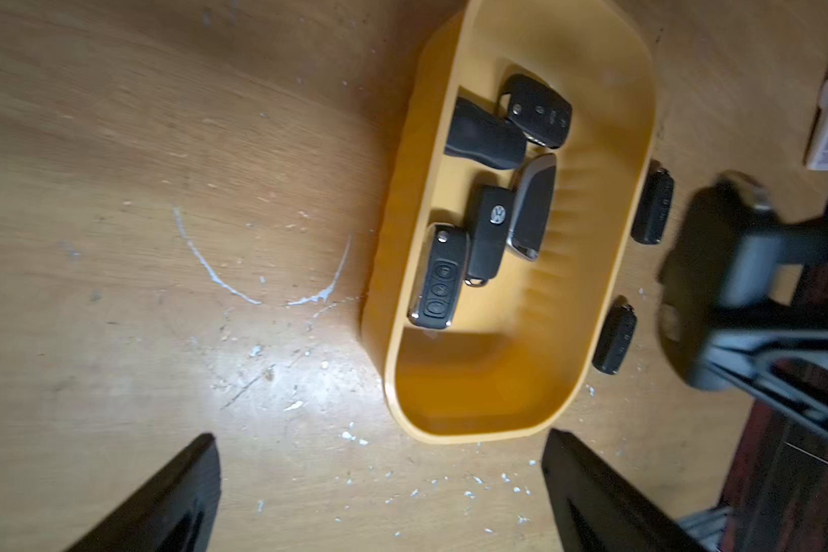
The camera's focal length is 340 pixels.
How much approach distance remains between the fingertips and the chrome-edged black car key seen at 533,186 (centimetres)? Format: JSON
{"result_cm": 19.3}

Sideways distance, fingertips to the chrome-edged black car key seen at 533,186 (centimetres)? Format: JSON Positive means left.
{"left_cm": -11.9}

